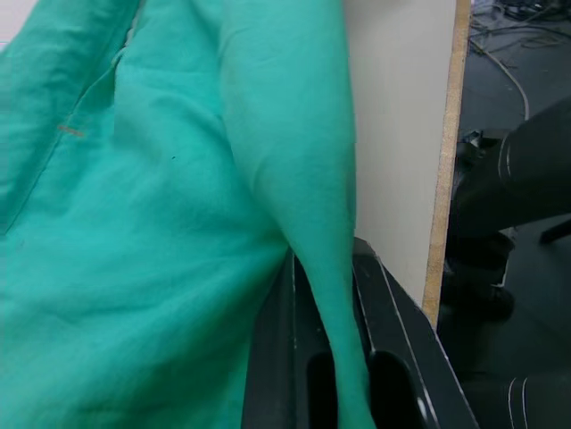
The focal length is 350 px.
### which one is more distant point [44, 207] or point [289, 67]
Point [44, 207].

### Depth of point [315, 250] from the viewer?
6.6 centimeters.

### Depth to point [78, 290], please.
8.6 centimeters.

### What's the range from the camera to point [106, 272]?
8.8 centimeters.

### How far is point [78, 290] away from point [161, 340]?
2.7 centimeters.

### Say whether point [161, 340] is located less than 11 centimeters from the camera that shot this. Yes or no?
Yes.

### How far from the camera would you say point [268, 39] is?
8.7 centimeters.

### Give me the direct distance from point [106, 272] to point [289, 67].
6.7 centimeters.

